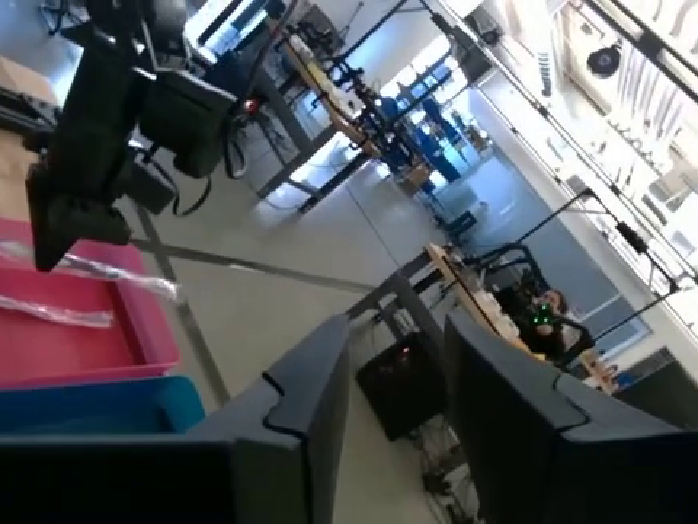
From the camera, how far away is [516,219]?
4.46 metres

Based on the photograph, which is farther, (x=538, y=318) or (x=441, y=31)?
(x=441, y=31)

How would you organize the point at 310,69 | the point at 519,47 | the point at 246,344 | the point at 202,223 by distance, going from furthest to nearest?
1. the point at 519,47
2. the point at 310,69
3. the point at 202,223
4. the point at 246,344

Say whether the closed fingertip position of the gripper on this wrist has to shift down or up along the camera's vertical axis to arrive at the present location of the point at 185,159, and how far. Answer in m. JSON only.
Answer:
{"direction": "up", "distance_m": 0.104}

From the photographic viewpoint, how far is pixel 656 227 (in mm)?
4102

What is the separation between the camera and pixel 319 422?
70 mm

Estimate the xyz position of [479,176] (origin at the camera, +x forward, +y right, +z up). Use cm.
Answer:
(462.5, 128.2, 83.8)

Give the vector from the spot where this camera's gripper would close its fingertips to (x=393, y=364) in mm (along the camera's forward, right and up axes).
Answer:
(2784, 258, -606)

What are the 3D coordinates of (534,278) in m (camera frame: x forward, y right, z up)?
(3.209, 1.270, -0.114)

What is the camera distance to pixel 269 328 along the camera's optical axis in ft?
8.41

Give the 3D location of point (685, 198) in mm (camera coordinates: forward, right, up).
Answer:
(3960, 2898, 544)

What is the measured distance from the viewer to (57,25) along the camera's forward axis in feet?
8.96

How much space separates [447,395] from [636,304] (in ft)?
7.96

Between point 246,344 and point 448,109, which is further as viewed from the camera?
point 448,109

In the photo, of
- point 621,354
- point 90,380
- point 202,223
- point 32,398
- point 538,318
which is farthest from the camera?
point 621,354

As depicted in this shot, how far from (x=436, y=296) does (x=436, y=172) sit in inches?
73.56

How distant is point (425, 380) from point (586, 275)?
2.30m

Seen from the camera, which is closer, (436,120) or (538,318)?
(538,318)

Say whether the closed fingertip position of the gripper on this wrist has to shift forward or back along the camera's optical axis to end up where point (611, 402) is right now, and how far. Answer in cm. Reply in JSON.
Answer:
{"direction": "back", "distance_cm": 4.5}

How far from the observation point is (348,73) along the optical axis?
421.7 cm

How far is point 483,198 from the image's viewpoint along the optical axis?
4596 mm

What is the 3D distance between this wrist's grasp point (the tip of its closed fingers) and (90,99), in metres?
0.39

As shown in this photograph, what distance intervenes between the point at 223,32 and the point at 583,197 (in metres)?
3.53

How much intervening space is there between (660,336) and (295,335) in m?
3.26

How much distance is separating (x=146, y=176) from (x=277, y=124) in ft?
11.32

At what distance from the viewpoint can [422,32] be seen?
14.166ft

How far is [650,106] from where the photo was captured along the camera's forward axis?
12.446ft
